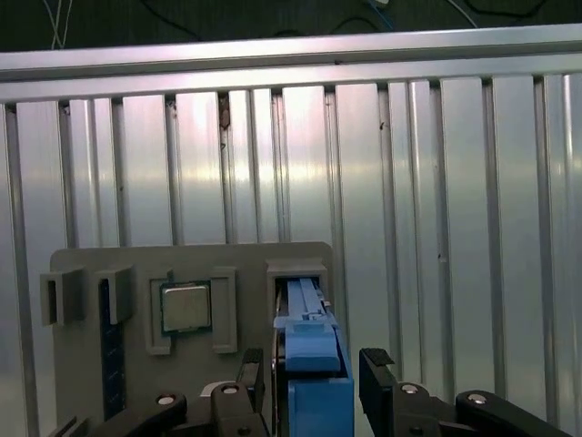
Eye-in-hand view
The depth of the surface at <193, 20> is 43.1 inches.
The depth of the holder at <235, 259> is 10.3 inches.
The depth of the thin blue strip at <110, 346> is 9.6 inches.
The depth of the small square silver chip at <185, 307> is 9.9 inches.
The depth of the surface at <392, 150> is 10.7 inches.
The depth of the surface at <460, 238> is 10.7 inches.
